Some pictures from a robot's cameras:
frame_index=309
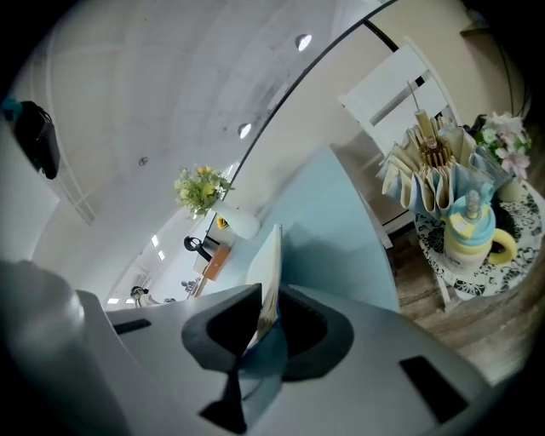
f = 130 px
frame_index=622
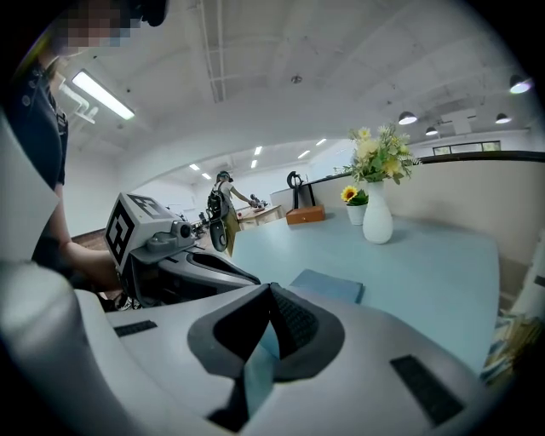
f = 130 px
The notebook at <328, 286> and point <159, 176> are 3.38 meters apart.
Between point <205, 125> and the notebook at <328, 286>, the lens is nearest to the notebook at <328, 286>.
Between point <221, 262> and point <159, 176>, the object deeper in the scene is point <159, 176>.
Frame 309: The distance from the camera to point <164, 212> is 2.37 meters.
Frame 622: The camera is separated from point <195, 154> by 2.28 meters.
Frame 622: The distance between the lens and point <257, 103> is 2.21 meters.
